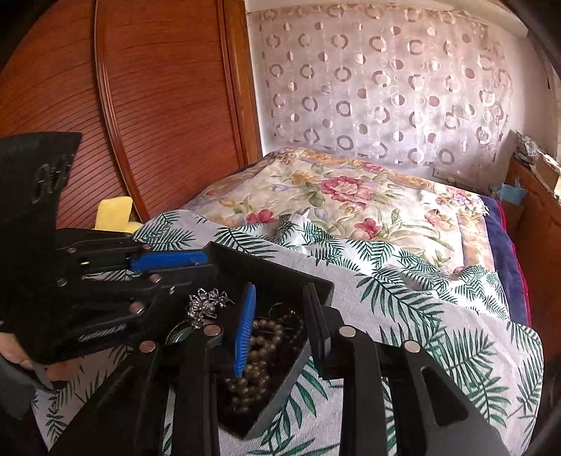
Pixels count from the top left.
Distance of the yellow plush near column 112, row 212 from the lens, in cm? about 47.2 centimetres
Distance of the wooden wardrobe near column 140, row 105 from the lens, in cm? about 62.1 centimetres
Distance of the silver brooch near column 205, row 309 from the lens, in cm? about 17.9 centimetres
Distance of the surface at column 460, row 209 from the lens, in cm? about 75.6 centimetres
